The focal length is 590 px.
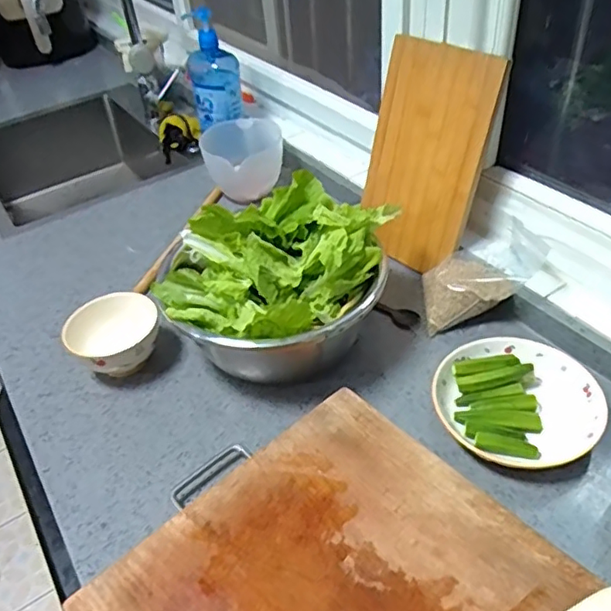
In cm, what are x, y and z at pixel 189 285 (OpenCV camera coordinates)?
(-13.4, -2.3, 68.3)

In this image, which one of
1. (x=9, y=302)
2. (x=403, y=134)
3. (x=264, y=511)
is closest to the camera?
(x=264, y=511)

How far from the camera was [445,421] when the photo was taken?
631 mm

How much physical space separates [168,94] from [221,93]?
0.229 m

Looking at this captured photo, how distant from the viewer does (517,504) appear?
570mm

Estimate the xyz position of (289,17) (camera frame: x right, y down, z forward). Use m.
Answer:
(-0.030, -0.547, 1.118)

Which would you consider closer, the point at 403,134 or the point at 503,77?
the point at 503,77

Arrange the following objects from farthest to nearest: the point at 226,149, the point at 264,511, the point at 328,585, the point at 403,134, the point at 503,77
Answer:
the point at 226,149, the point at 403,134, the point at 503,77, the point at 264,511, the point at 328,585

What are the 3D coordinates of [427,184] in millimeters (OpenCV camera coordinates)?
(163, -162, 786)

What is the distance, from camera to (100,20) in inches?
69.51

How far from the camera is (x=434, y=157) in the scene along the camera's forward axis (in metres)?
0.774

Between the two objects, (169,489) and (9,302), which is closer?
(169,489)

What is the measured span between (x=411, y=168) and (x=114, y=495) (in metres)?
0.547

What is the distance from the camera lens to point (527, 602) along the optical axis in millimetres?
478

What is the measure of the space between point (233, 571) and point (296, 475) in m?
0.107

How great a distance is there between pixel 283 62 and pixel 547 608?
105.3 centimetres

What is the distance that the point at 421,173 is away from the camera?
789 millimetres

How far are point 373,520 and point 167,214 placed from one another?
671 mm

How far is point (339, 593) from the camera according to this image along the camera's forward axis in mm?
498

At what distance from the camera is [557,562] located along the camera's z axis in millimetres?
499

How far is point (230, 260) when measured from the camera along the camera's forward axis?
64.2cm

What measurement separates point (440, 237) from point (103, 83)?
4.098ft

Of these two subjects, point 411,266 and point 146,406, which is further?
point 411,266
